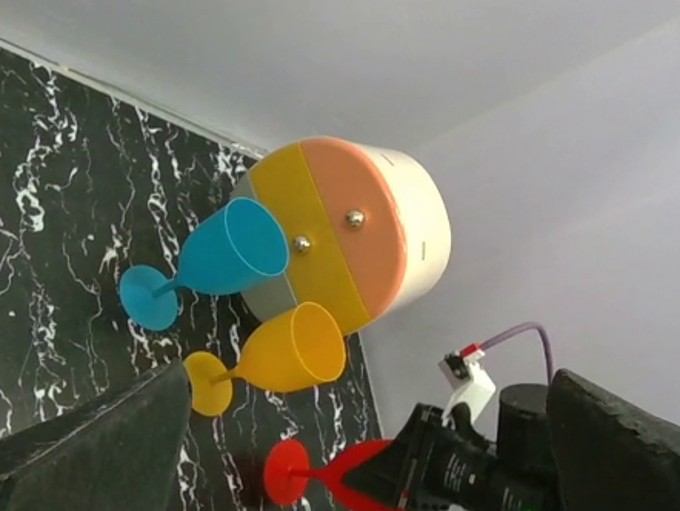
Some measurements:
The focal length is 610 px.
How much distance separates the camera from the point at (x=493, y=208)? approximately 95.8 cm
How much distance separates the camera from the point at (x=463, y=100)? approximately 96.6 cm
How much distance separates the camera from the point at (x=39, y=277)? approximately 56.9 cm
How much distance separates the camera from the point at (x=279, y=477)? approximately 66.7 cm
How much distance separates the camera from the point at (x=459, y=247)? approximately 98.0 cm
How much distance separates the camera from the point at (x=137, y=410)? approximately 11.8 cm
